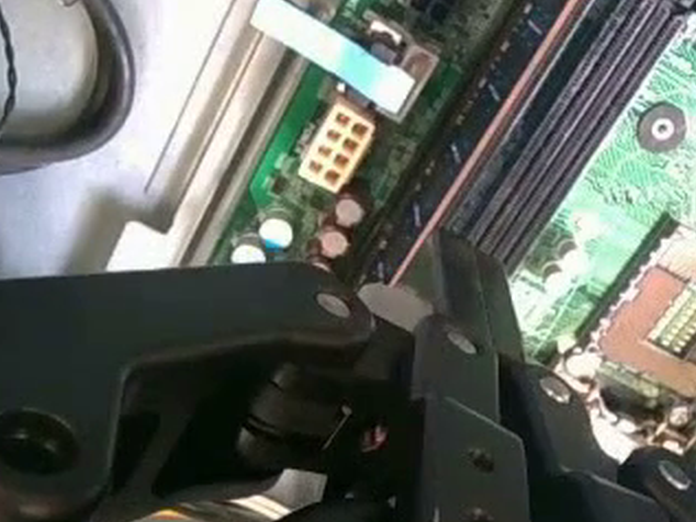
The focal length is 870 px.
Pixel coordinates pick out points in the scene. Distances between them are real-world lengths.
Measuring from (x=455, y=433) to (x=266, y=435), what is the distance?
0.026m

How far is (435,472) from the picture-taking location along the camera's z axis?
0.084 metres

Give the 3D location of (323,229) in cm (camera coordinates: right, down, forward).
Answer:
(-0.5, -0.7, 20.3)

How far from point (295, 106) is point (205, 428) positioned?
0.382 feet

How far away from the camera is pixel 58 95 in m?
0.219

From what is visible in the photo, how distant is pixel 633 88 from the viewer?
0.641 feet

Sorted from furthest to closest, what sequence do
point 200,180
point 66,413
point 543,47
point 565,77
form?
1. point 200,180
2. point 565,77
3. point 543,47
4. point 66,413

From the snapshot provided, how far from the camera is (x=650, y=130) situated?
0.204 m

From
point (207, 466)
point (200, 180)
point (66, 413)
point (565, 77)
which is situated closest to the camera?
point (66, 413)

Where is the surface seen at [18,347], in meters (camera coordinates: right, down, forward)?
(-0.029, 0.008, 0.079)

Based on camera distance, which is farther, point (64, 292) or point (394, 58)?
point (394, 58)

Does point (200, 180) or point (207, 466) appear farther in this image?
point (200, 180)

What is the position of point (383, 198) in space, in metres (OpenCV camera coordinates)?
(0.009, -0.015, 0.207)

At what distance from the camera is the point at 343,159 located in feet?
0.655

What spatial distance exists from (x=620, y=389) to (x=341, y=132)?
10.7 centimetres

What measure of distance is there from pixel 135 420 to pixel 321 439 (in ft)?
0.092

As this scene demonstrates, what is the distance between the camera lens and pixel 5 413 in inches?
2.82

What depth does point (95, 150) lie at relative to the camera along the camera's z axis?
21.8cm

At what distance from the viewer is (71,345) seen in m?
0.083

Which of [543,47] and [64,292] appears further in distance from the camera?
[543,47]

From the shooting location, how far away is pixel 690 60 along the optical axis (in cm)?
19.8

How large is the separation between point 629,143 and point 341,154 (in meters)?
0.069

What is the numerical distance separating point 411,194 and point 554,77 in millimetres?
42
